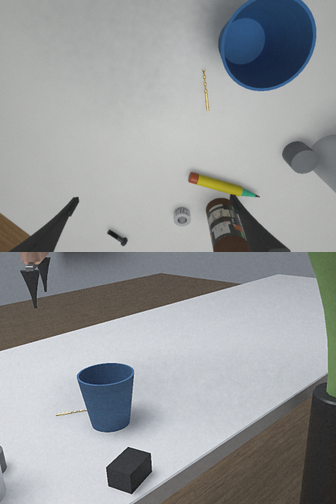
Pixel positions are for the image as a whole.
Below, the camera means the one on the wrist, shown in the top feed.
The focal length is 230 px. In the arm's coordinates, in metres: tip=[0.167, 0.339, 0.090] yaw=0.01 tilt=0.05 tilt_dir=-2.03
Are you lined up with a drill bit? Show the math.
Drill bit: at (205, 91)
Going straight down, the gripper lands at: (163, 113)
Gap right in the picture: about 0.057 m
Gap up in the picture: about 0.031 m
Picture right, in the arm's axes = (cos(yaw), sin(yaw)) = (cos(0.01), sin(0.01)) = (1.000, 0.010)
Picture up, in the arm's axes = (-sin(yaw), cos(yaw)) = (-0.010, 1.000)
Move = gap right * picture right + gap up * picture up = 0.057 * (1.000, 0.010) + 0.031 * (-0.010, 1.000) = (0.057, 0.032) m
Goal = tip + move = (0.167, 0.339) + (0.057, 0.032) = (0.224, 0.371) m
Length of the move = sqrt(0.057^2 + 0.032^2) = 0.065 m
Lined up (within 0.02 m)? 0.065 >= 0.02, so no
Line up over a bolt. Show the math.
Bolt: at (118, 237)
Going straight down, the gripper lands at: (163, 113)
Gap right in the picture: about -0.083 m
Gap up in the picture: about -0.225 m
Picture right, in the arm's axes = (cos(yaw), sin(yaw)) = (cos(0.01), sin(0.01)) = (1.000, 0.010)
Picture up, in the arm's axes = (-sin(yaw), cos(yaw)) = (-0.010, 1.000)
Move = gap right * picture right + gap up * picture up = -0.083 * (1.000, 0.010) + (-0.225) * (-0.010, 1.000) = (-0.081, -0.226) m
Goal = tip + move = (0.167, 0.339) + (-0.081, -0.226) = (0.086, 0.113) m
Length of the move = sqrt((-0.081)^2 + (-0.226)^2) = 0.240 m
Lined up to begin with (within 0.02 m)? 0.240 >= 0.02, so no
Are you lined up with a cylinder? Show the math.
Cylinder: at (300, 158)
Going straight down, the gripper lands at: (163, 113)
Gap right in the picture: about 0.187 m
Gap up in the picture: about -0.056 m
Picture right, in the arm's axes = (cos(yaw), sin(yaw)) = (cos(0.01), sin(0.01)) = (1.000, 0.010)
Picture up, in the arm's axes = (-sin(yaw), cos(yaw)) = (-0.010, 1.000)
Move = gap right * picture right + gap up * picture up = 0.187 * (1.000, 0.010) + (-0.056) * (-0.010, 1.000) = (0.188, -0.054) m
Goal = tip + move = (0.167, 0.339) + (0.188, -0.054) = (0.355, 0.285) m
Length of the move = sqrt(0.188^2 + (-0.054)^2) = 0.196 m
Lined up (within 0.02 m)? 0.196 >= 0.02, so no
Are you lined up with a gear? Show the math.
Gear: at (182, 220)
Going straight down, the gripper lands at: (163, 113)
Gap right in the picture: about 0.027 m
Gap up in the picture: about -0.186 m
Picture right, in the arm's axes = (cos(yaw), sin(yaw)) = (cos(0.01), sin(0.01)) = (1.000, 0.010)
Picture up, in the arm's axes = (-sin(yaw), cos(yaw)) = (-0.010, 1.000)
Move = gap right * picture right + gap up * picture up = 0.027 * (1.000, 0.010) + (-0.186) * (-0.010, 1.000) = (0.029, -0.186) m
Goal = tip + move = (0.167, 0.339) + (0.029, -0.186) = (0.196, 0.153) m
Length of the move = sqrt(0.029^2 + (-0.186)^2) = 0.188 m
Lined up (within 0.02 m)? 0.188 >= 0.02, so no
